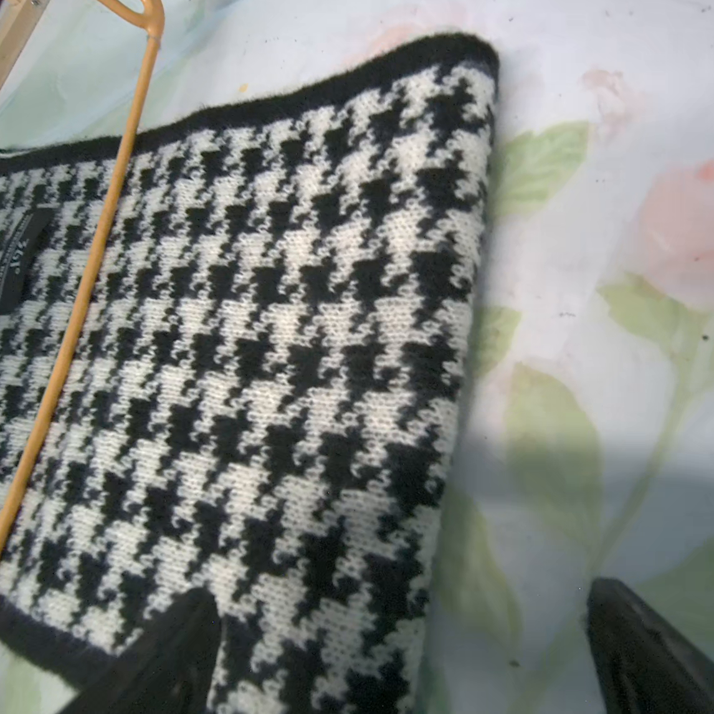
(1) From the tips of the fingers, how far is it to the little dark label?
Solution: I estimate 25.2 centimetres.
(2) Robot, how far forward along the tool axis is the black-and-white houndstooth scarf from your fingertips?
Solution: Around 4.3 centimetres to go.
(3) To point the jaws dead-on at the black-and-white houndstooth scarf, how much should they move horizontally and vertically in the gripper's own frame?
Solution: Translate 4.8 centimetres left and 0.0 centimetres up.
